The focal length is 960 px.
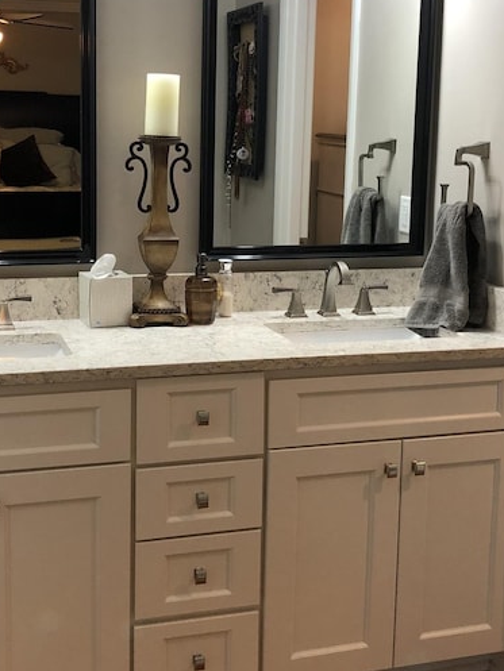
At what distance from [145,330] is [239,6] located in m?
0.91

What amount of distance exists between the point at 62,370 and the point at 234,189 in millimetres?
828

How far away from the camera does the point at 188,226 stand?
2.62 m

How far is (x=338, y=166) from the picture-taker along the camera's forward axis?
2.69 metres

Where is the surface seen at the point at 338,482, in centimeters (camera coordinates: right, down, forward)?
(20, 35, 232)

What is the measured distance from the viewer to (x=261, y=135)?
2584 mm

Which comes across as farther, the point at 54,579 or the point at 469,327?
the point at 469,327

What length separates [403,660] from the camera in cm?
247

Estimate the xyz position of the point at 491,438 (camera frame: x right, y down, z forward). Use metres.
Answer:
(0.59, 0.25, 2.43)

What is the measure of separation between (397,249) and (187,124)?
0.73 m

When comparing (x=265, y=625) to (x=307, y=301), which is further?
(x=307, y=301)

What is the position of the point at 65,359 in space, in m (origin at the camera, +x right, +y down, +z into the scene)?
(-0.41, 0.05, 2.11)

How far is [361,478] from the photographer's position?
2336 mm

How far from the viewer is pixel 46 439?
2.07m

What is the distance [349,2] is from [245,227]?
69 cm

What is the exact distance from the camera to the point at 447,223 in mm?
2552

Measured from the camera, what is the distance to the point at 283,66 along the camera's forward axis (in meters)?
2.57

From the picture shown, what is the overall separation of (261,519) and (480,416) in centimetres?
60

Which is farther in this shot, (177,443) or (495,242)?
(495,242)

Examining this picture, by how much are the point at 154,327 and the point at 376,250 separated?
732mm

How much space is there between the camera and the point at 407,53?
271 cm
